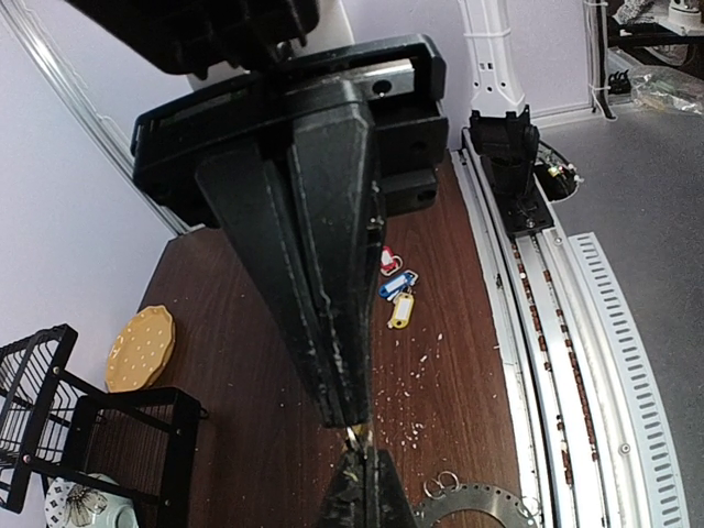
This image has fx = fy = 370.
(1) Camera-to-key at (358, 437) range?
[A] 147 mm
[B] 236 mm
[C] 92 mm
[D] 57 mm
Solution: C
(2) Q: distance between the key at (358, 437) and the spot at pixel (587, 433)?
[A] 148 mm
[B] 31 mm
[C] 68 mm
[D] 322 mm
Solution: D
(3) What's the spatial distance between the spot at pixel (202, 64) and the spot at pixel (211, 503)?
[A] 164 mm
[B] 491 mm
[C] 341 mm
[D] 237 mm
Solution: B
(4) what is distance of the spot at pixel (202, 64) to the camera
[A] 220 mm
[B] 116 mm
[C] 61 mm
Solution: C
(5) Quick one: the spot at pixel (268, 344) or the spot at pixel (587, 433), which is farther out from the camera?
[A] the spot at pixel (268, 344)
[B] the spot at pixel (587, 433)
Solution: A
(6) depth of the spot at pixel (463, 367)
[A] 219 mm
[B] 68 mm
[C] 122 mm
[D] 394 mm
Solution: D
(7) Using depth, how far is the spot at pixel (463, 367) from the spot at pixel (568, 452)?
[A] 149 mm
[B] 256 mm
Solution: A
